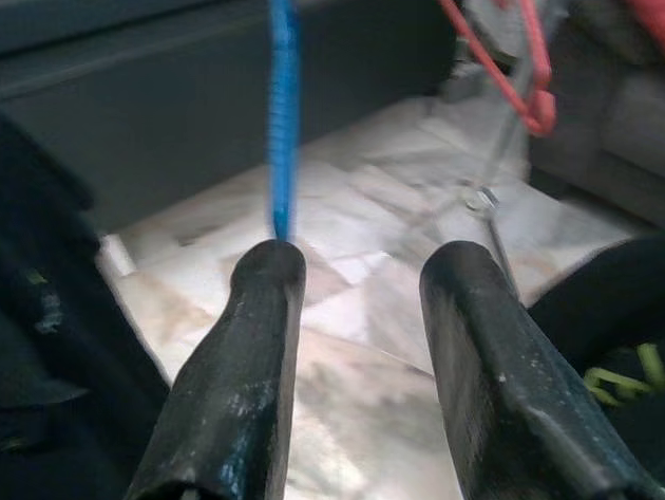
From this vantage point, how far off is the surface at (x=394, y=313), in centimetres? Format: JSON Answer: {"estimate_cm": 93.7}
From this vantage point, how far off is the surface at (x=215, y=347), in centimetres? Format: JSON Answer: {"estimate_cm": 6.2}
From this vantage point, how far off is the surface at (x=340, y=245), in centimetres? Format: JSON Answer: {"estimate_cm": 107.3}
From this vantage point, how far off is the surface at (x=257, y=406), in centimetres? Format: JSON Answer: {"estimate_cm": 5.6}
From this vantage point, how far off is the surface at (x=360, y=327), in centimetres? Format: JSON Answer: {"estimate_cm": 91.7}
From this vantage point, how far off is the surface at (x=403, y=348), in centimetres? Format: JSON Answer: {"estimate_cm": 88.6}
